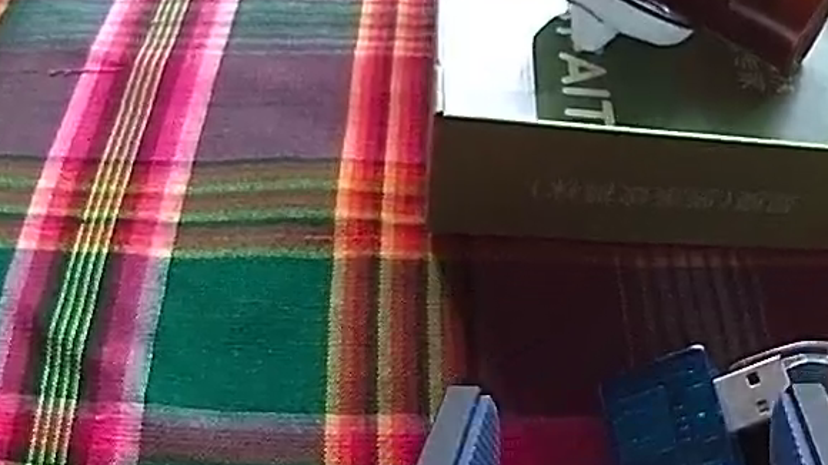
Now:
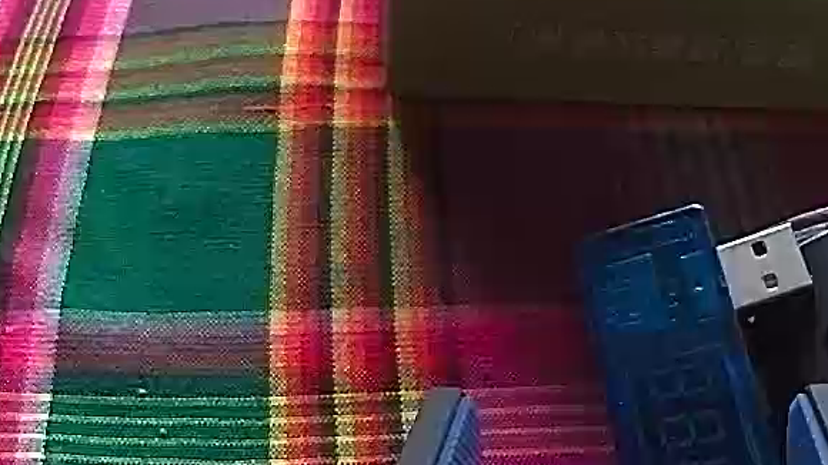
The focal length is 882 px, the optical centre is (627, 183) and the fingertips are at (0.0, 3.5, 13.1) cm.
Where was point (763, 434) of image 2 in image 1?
out of view
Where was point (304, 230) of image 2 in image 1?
[355, 346]
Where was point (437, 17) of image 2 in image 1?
[469, 171]
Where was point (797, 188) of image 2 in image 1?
[784, 320]
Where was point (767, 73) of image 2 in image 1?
[759, 217]
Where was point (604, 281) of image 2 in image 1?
[623, 410]
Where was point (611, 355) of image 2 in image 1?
out of view
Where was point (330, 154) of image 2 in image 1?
[377, 281]
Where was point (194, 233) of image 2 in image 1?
[260, 344]
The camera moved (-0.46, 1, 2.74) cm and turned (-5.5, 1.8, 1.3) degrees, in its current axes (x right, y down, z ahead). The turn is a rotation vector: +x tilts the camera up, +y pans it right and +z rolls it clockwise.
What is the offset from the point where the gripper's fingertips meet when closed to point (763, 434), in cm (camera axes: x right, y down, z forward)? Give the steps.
In image 1: out of view, so can't triangulate
Estimated depth ≈ 12.0 cm
Right of the camera = (x - centre x) × depth / focal length = (763 - 627) × 12.0 / 882 = 1.9 cm
Down from the camera = (y - centre y) × depth / focal length = (434 - 183) × 12.0 / 882 = 3.4 cm
From the fingertips = (right, down, depth) - fingertips = (1.9, 3.4, 12.0) - (0.0, 3.5, 13.1) = (1.9, -0.1, -1.1) cm
Would closing now pinch that exact spot? yes
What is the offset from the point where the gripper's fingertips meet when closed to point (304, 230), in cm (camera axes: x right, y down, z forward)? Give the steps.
In image 1: (355, 346)
Lens distortion: too large to triangulate
Estimated depth ≈ 14.4 cm
Right of the camera ≈ -5.5 cm
Down from the camera ≈ 0.8 cm
From the fingertips = (right, down, depth) - fingertips = (-5.5, 0.8, 14.4) - (0.0, 3.5, 13.1) = (-5.5, -2.7, 1.3) cm
Would closing now pinch that exact spot? no
